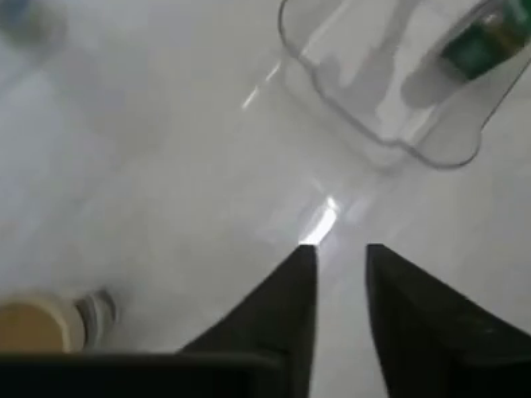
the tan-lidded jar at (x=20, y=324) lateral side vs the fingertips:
Left.
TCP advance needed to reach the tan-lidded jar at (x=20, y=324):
10.3 cm.
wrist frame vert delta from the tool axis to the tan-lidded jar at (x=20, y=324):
Down by 10.0 cm.
